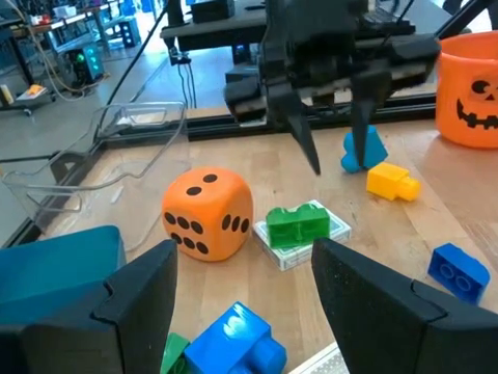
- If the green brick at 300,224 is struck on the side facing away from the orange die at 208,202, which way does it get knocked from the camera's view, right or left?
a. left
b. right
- a
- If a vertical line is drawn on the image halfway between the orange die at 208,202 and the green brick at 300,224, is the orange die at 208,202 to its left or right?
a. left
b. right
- a
